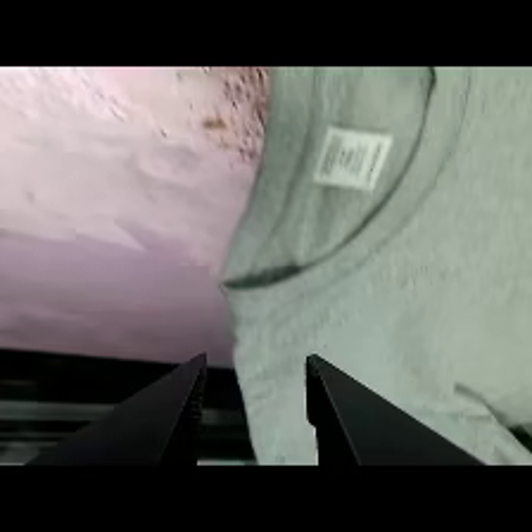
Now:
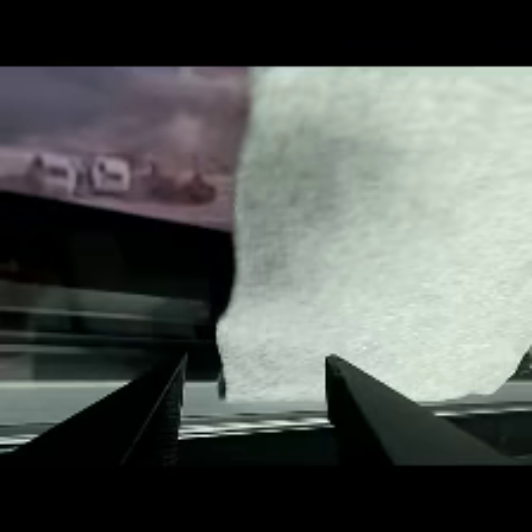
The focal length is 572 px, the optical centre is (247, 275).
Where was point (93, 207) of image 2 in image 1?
[65, 352]
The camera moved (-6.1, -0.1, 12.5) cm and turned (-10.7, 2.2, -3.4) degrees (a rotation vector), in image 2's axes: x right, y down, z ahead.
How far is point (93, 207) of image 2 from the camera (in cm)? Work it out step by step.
Same point in image 1: (65, 352)
Lens distortion: small
With the camera's turn undone = (65, 352) rotated by (10.7, -2.2, 3.4) degrees = (40, 233)
Shift in x = 40 - 93 = -53 px
Pixels from centre = 40 - 247 = -207 px
Depth = (focal length · move right - pixels from centre · move ahead) / shift = (572 · (-6.1) - (-207) · 12.5) / (-53) = (-3489.2 - (-2587.5)) / (-53) = -901.7 / (-53) = 17.0 cm
